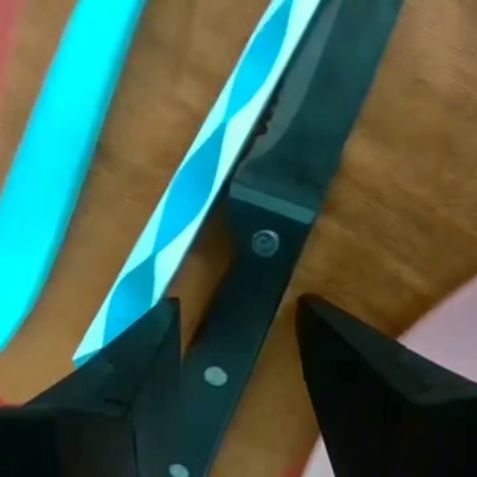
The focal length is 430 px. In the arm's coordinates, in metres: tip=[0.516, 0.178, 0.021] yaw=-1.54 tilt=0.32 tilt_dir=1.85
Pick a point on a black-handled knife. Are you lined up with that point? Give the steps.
Black-handled knife: pixel (276, 225)
Spot straight below the gripper: (239, 311)
Gap right in the picture ≈ 0.008 m
Gap up in the picture ≈ 0.027 m
Picture right, in the arm's axes = (cos(yaw), sin(yaw)) = (cos(-1.54), sin(-1.54)) = (0.031, -1.000)
Picture up, in the arm's axes = (-sin(yaw), cos(yaw)) = (1.000, 0.031)
Move = gap right × picture right + gap up × picture up = 0.008 × (0.031, -1.000) + 0.027 × (1.000, 0.031) = (0.027, -0.007) m
Goal = tip + move = (0.516, 0.178) + (0.027, -0.007) = (0.543, 0.171) m
Length of the move = √(0.027² + (-0.007)²) = 0.028 m
Lined up (within 0.02 m)? 0.028 ≥ 0.02, so no
